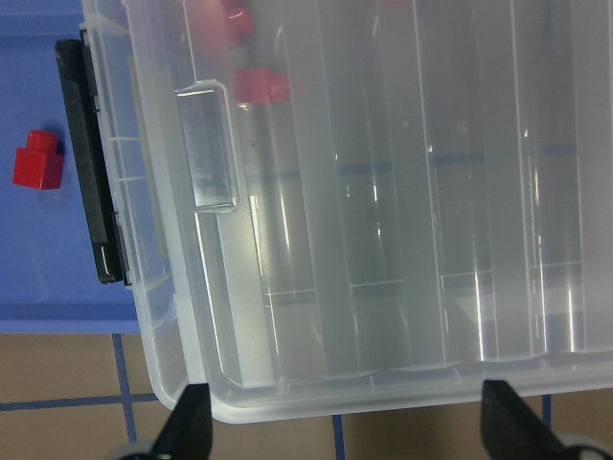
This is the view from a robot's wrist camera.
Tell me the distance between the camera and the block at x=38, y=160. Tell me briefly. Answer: Approximately 43.8 cm.
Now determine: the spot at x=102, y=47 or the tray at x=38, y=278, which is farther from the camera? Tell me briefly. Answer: I think the tray at x=38, y=278.
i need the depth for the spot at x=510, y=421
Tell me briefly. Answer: It's about 12.3 cm away.
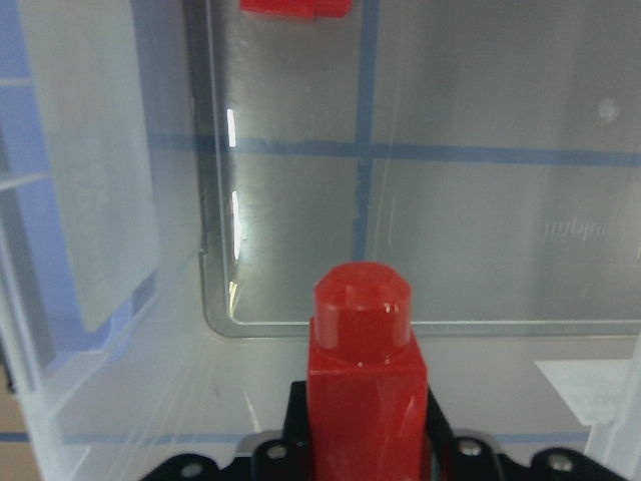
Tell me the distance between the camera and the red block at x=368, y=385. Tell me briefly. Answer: Approximately 11.6 cm.
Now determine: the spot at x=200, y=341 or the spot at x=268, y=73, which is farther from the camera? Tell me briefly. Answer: I think the spot at x=200, y=341.
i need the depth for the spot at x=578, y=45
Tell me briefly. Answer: It's about 28.1 cm away.
